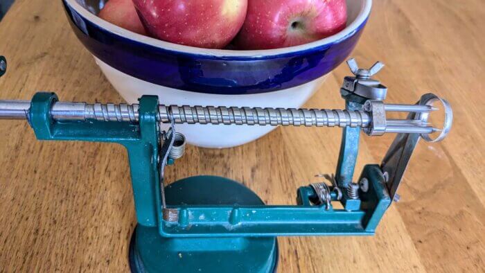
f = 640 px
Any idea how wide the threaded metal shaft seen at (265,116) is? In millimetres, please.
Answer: 8 millimetres
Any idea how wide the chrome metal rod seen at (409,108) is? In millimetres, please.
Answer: 4 millimetres
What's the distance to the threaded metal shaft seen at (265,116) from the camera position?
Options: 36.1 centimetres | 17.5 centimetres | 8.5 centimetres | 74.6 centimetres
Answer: 36.1 centimetres
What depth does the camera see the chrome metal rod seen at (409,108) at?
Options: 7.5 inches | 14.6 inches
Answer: 14.6 inches
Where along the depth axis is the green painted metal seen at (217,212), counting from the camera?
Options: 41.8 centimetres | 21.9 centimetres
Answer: 41.8 centimetres
